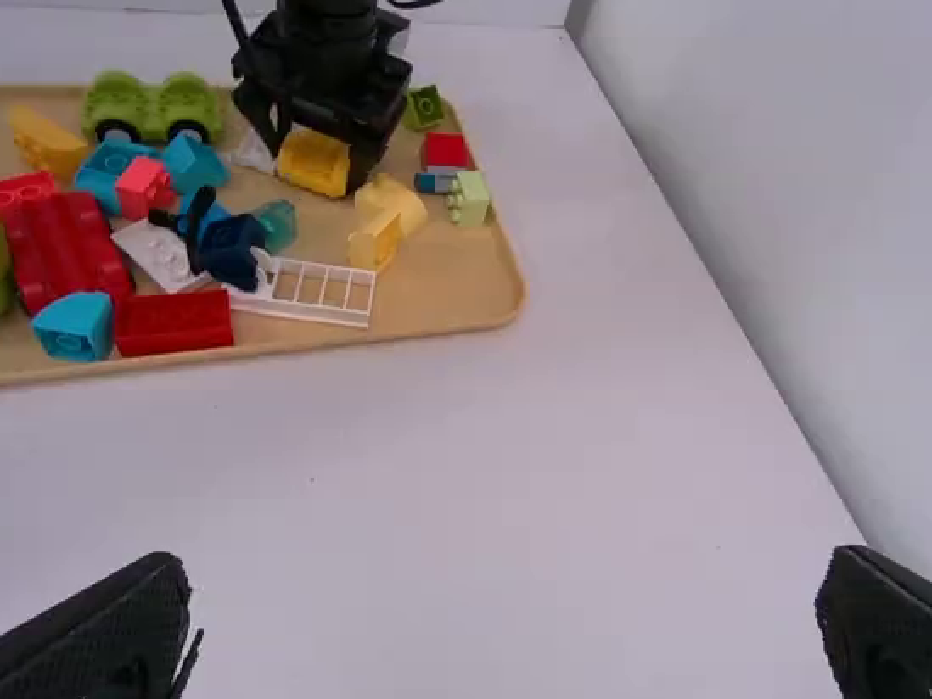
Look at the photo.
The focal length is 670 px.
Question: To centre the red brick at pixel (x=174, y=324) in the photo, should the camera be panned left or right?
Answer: Left

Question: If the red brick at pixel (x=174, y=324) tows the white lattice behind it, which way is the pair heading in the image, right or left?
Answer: Left

